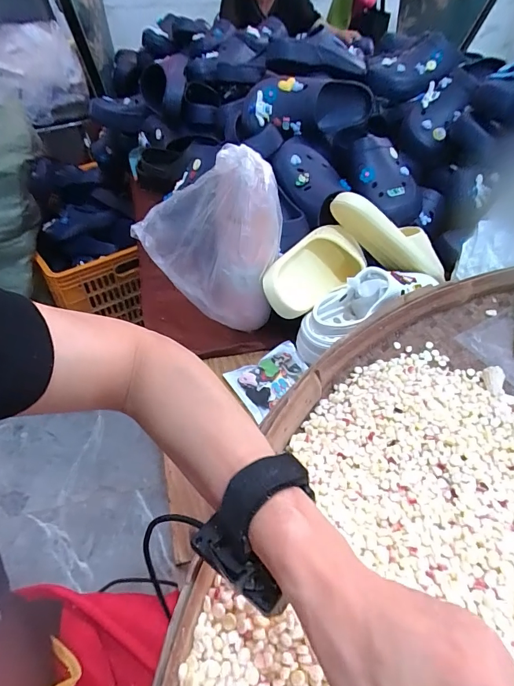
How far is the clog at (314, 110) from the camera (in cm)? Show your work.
Endpoints: (242, 105), (373, 109)
True span ≈ 26.6 cm
Apparent span = √((373 − 242)² + (109 − 105)²) = 131 px
Focal length ≈ 390 px
Depth = focal length × true span ÷ apparent span = 390 × 26.6 ÷ 131 = 79.2 cm
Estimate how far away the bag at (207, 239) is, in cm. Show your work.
Endpoints: (163, 200), (267, 321)
True span ≈ 21.8 cm
Apparent span = √((267 − 163)² + (321 − 200)²) = 160 px
Depth = focal length × true span ÷ apparent span = 390 × 21.8 ÷ 160 = 53.1 cm
